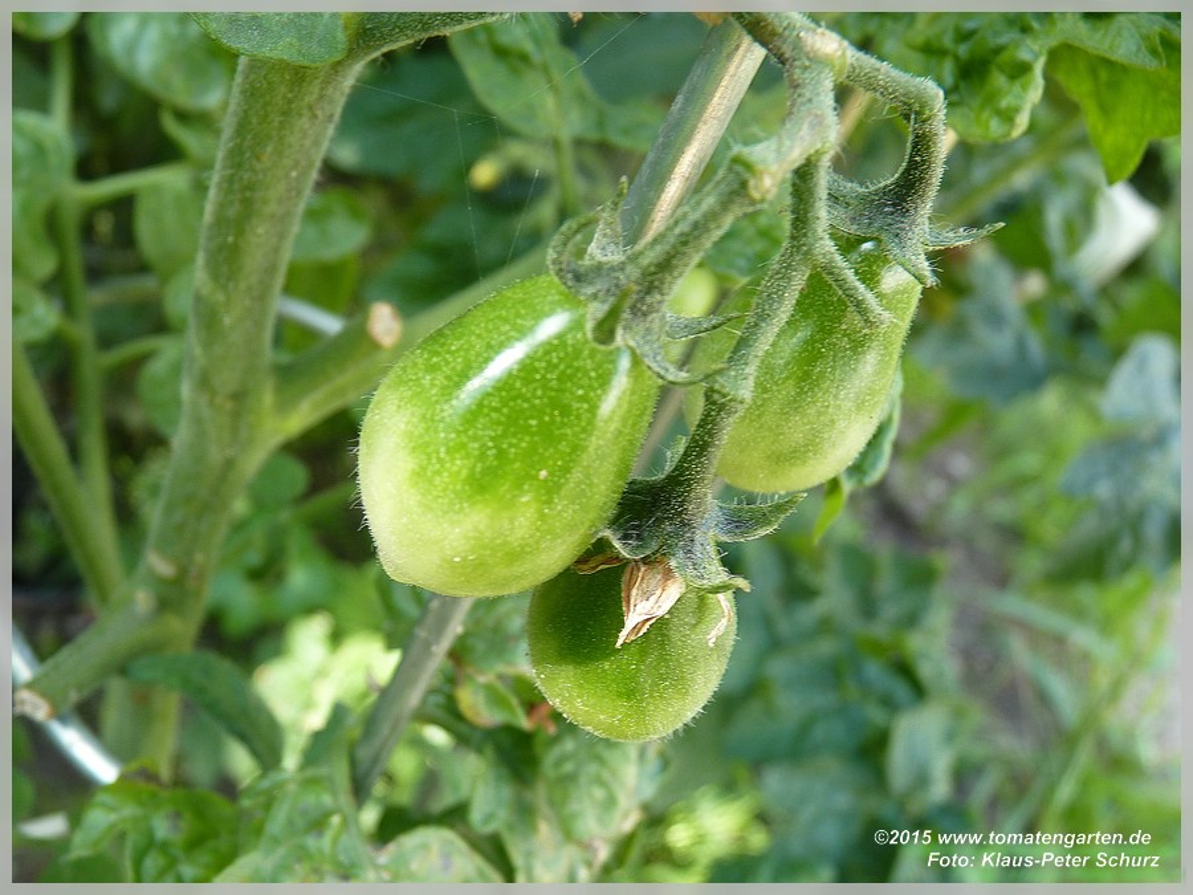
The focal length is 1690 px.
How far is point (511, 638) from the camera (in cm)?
26.6
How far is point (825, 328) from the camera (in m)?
0.207
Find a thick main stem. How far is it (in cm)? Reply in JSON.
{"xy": [216, 383], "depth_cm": 25.7}
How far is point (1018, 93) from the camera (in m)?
0.244
